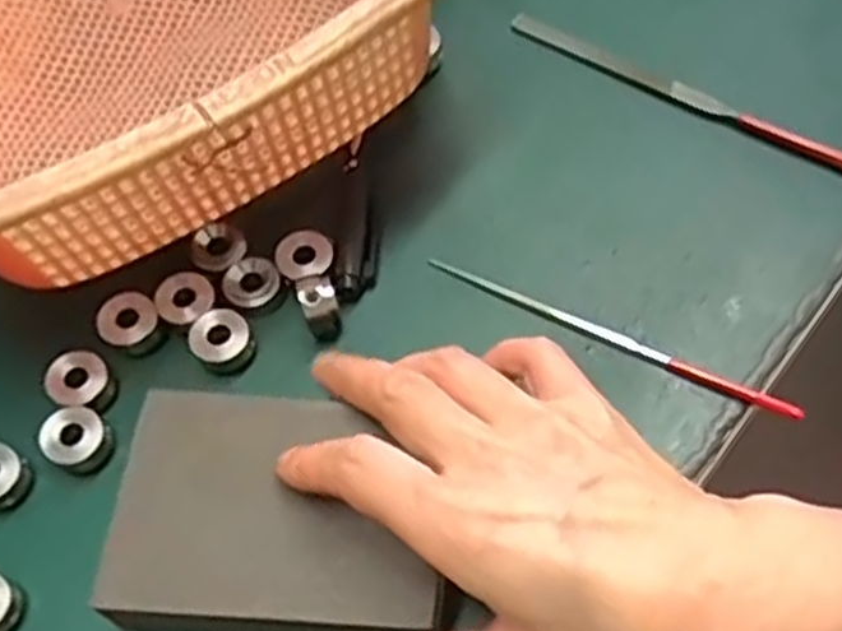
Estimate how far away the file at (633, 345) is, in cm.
32.3
